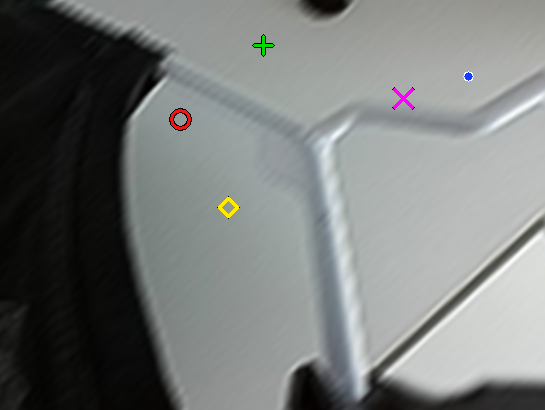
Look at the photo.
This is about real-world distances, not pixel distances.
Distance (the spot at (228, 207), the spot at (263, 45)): 147 millimeters.
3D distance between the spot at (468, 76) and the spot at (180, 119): 254 millimeters.
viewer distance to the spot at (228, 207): 331 millimeters.
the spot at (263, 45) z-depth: 349 millimeters.
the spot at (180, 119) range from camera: 333 millimeters.
